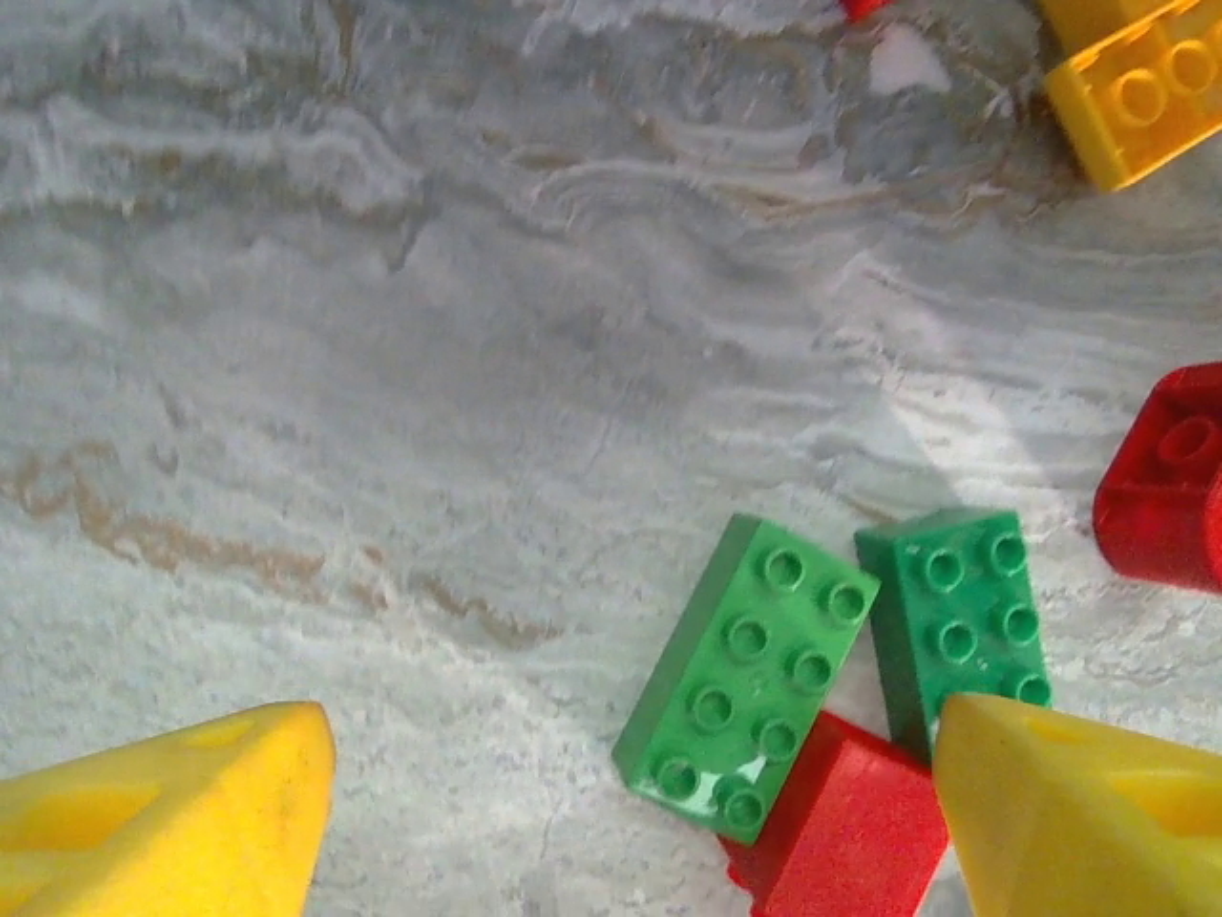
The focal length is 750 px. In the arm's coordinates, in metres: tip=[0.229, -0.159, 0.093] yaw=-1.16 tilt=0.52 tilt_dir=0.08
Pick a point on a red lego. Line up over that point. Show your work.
Red lego: pixel (1159, 491)
Where the gripper would land: (567, 629)
Gap right in the picture: about 0.138 m
Gap up in the picture: about 0.031 m
Picture right, in the arm's axes = (cos(yaw), sin(yaw)) = (cos(-1.16), sin(-1.16)) = (0.399, -0.917)
Picture up, in the arm's axes = (-sin(yaw), cos(yaw)) = (0.917, 0.399)
Move = gap right * picture right + gap up * picture up = 0.138 * (0.399, -0.917) + 0.031 * (0.917, 0.399) = (0.083, -0.114) m
New position = tip + move = (0.229, -0.159) + (0.083, -0.114) = (0.312, -0.273) m
Length of the move = sqrt(0.083^2 + (-0.114)^2) = 0.141 m
Lined up before the move (within 0.02 m)? 0.141 >= 0.02, so no
